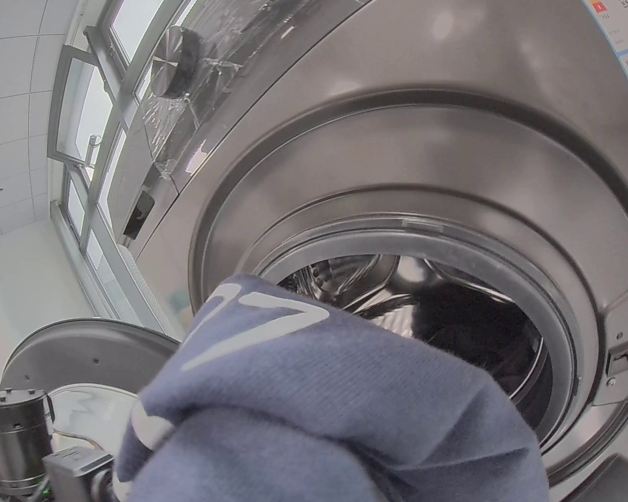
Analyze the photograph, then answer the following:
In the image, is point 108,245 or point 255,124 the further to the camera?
point 108,245

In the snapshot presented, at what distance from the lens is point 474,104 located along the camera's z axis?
97mm

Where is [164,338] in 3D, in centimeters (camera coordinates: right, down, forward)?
(-18.8, 11.1, 26.0)

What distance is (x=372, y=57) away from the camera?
104 mm

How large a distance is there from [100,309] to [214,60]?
4.04m

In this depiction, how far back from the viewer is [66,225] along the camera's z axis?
2500 mm

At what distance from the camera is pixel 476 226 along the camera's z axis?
0.12 m

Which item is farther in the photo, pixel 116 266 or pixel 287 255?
pixel 116 266

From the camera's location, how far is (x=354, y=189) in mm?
147

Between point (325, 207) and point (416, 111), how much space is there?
0.255 ft

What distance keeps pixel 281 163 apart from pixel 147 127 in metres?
0.15

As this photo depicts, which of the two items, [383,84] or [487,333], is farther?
[487,333]

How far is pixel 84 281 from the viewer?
2.56 meters

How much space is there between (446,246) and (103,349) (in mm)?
353

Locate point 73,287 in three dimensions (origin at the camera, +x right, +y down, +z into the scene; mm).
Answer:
(-3421, 495, 2436)

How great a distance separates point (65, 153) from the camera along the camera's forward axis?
1.74 meters

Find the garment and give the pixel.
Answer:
[329,451]

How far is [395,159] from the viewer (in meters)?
0.13
